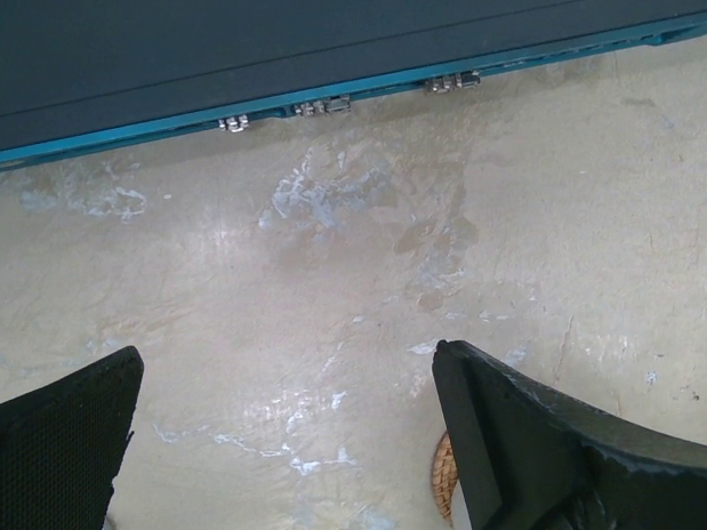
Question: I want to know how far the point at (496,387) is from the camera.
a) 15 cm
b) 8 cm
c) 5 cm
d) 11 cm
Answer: d

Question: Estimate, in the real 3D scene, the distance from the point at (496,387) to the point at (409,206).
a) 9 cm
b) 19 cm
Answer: b

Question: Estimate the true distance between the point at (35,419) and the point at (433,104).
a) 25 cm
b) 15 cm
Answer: a

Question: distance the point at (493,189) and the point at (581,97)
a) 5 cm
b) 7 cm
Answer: b

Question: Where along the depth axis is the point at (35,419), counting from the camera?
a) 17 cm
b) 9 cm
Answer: b

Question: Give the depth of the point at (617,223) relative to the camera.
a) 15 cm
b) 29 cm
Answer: b

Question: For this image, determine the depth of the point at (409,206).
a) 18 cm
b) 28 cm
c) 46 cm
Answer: b

